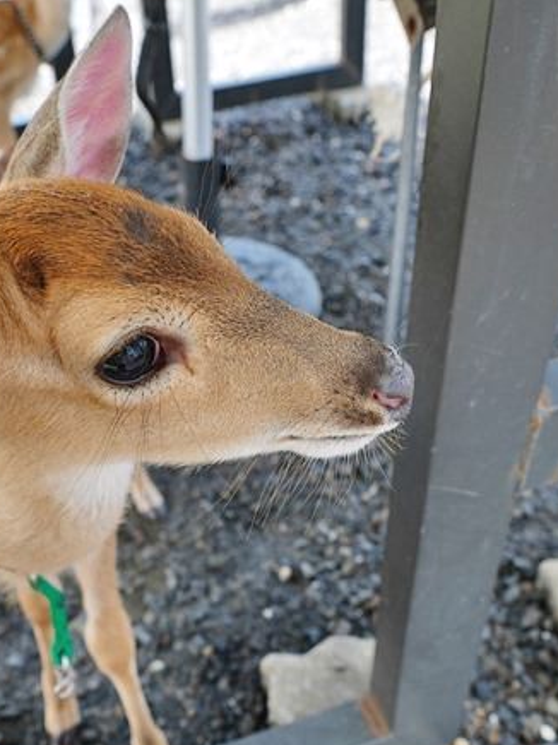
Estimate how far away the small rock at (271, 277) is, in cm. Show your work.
Edges: (221, 240), (322, 300)
Real size ≈ 12.9 cm
Size in pixels = √((322 - 221)² + (300 - 240)²) = 117 px
Focal length ≈ 900 px
Distance = focal length × real size / size in pixels = 900 × 12.9 / 117 = 99.2 cm
